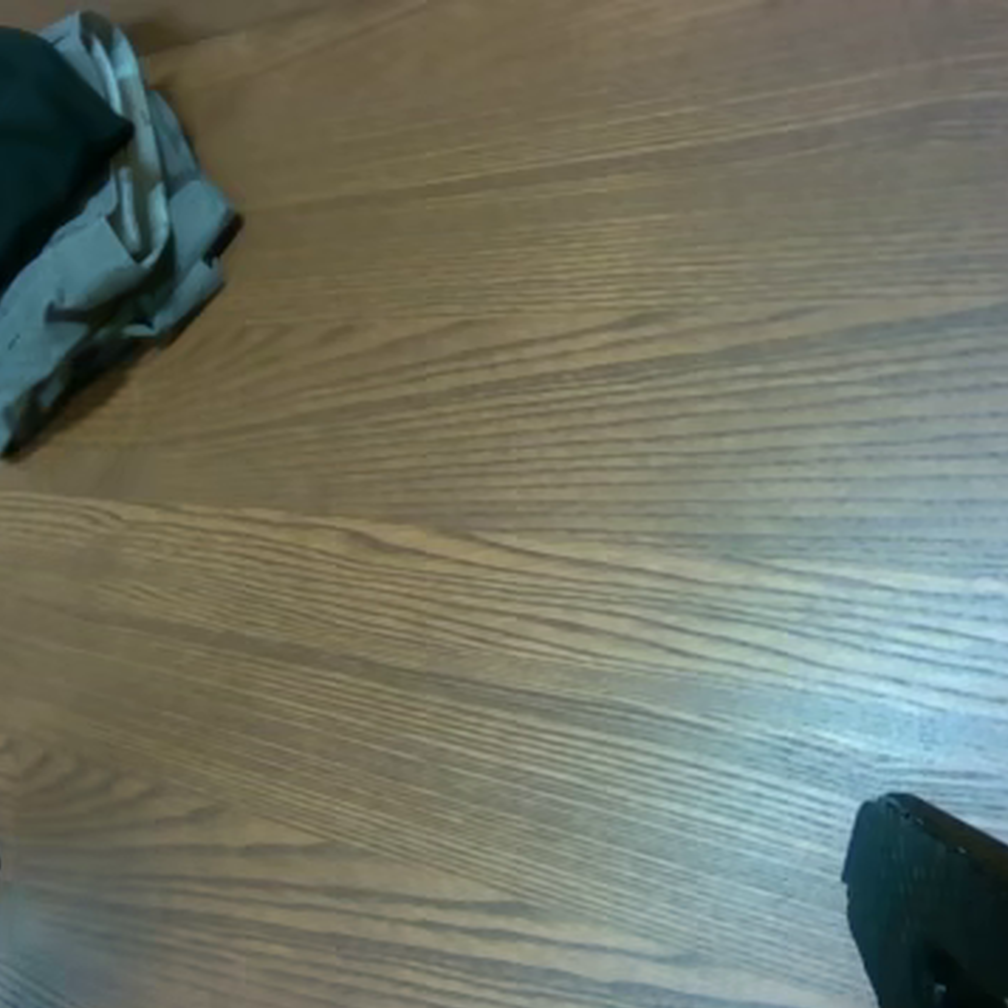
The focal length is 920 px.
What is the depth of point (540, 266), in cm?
49.5
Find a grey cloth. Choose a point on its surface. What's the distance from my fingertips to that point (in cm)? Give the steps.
Where the fingertips would meet: pixel (416, 841), depth ≈ 9.5 cm
Grey cloth: pixel (122, 278), depth ≈ 56.0 cm
Forward = object depth - fingertip depth = 56.0 - 9.5 = 46.5 cm
Right of the fingertips ≈ -18.1 cm
Down from the fingertips ≈ -17.3 cm
Distance = sqrt(forward^2 + right^2 + down^2) = sqrt(46.5^2 + (-18.1)^2 + (-17.3)^2) = 52.8 cm
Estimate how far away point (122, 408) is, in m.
0.629
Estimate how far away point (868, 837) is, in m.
0.093
